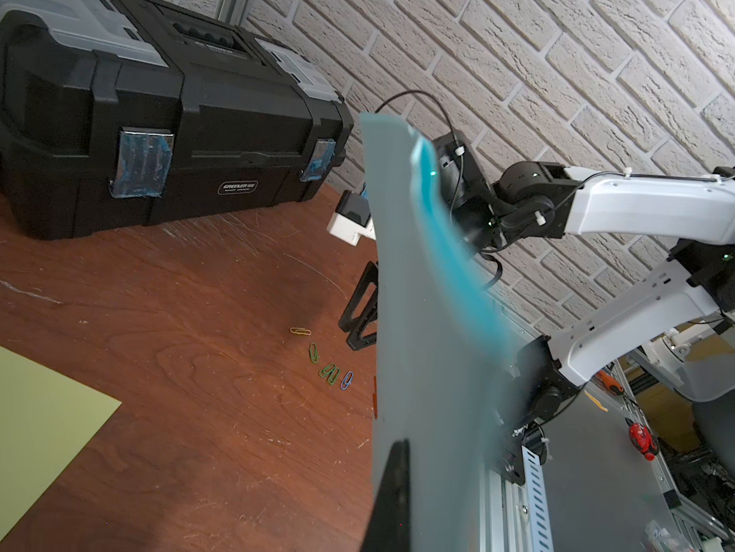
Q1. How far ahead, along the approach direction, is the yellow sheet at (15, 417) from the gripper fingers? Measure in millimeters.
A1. 111

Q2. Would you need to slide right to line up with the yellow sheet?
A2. nope

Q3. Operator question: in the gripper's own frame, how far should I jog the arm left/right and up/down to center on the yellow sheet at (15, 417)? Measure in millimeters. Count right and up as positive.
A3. [-290, -122]

